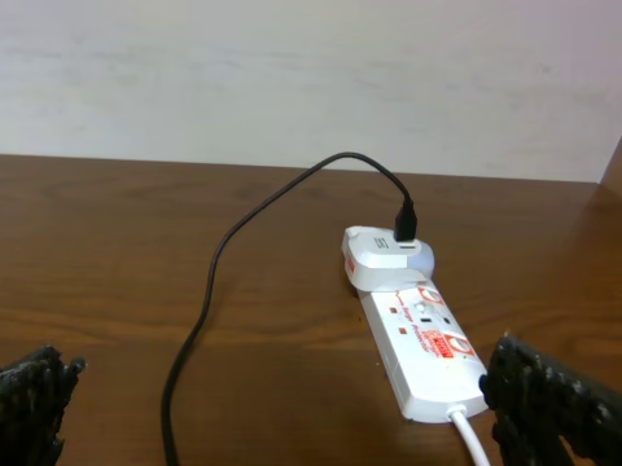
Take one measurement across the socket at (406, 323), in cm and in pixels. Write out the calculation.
Real size ≈ 6.5 cm
Edge pixels: (373, 336), (448, 307)
Size in pixels = √((448 − 373)² + (336 − 307)²) = 80 px
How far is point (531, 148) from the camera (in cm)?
61.5
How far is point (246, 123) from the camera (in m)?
0.59
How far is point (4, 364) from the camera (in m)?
0.29
